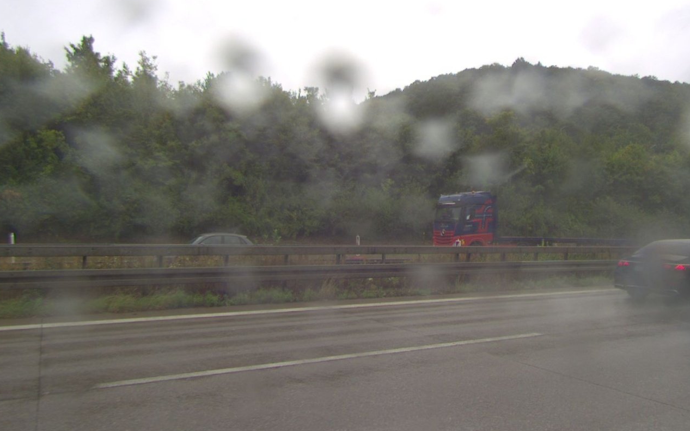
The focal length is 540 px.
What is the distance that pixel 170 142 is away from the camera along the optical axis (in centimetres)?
3654

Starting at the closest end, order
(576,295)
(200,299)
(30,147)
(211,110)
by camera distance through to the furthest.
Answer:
(200,299) → (576,295) → (30,147) → (211,110)

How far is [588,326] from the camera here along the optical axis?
1114 centimetres

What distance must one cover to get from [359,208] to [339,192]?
8.64 ft

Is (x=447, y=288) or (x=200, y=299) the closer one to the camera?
(x=200, y=299)

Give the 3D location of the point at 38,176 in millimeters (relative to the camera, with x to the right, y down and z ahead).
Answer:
(-17265, -2144, 30623)

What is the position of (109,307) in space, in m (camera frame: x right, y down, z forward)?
(-4.09, 1.54, 9.37)

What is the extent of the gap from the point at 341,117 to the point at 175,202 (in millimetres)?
15684

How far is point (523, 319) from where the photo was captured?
28.1ft

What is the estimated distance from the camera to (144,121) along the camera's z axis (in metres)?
38.5

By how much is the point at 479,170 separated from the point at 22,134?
3738 centimetres

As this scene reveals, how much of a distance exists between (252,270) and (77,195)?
81.1 ft

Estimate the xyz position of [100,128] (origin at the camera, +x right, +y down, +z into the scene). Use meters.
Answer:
(-15.47, -5.28, 34.42)

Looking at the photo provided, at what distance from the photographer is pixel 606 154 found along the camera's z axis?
197ft

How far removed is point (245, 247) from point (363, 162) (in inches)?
1398

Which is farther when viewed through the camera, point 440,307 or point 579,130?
point 579,130

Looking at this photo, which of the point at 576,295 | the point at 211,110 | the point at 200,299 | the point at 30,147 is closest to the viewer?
the point at 200,299

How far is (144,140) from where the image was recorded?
3674 centimetres

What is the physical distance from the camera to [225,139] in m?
37.8

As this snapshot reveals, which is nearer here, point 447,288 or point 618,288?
point 618,288

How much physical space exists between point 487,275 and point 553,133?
1980 inches

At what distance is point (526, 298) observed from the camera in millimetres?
10979

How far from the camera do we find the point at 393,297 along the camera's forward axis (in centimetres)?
1109
